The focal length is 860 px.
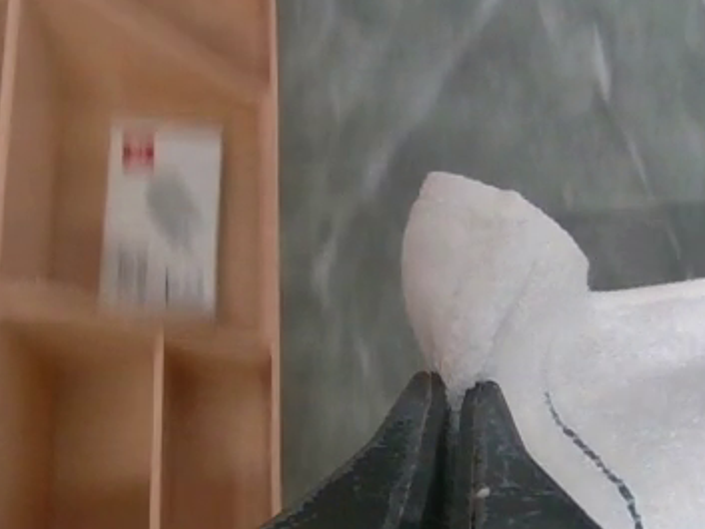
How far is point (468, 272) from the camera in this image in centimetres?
15.3

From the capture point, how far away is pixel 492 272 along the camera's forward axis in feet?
0.50

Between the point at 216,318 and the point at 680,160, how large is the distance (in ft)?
0.65

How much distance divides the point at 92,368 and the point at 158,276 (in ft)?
0.10

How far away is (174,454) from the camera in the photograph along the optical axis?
23.7 centimetres

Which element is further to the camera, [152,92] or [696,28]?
[696,28]

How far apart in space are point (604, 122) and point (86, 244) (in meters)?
0.20

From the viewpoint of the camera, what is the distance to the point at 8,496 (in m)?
0.20

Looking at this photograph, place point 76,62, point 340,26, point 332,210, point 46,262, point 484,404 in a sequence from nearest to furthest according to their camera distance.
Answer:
1. point 484,404
2. point 46,262
3. point 76,62
4. point 332,210
5. point 340,26

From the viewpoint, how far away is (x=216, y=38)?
31.6cm

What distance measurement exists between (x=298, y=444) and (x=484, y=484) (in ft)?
0.63

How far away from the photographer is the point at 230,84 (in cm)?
26.5

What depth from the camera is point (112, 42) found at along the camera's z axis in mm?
246

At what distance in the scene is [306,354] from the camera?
29.0cm

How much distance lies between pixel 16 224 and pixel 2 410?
0.04 m

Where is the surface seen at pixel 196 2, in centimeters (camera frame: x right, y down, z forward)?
(-5.3, -9.2, 32.1)

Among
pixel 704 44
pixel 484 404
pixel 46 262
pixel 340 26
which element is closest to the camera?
pixel 484 404

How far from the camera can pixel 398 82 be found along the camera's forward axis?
32.8cm

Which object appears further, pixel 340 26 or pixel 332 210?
pixel 340 26

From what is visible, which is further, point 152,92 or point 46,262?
point 152,92

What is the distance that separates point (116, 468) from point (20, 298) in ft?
0.23

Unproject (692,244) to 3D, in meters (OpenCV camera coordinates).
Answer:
(0.134, -0.008, 0.324)

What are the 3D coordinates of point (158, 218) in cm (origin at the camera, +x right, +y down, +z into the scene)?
(-5.2, -1.3, 25.3)
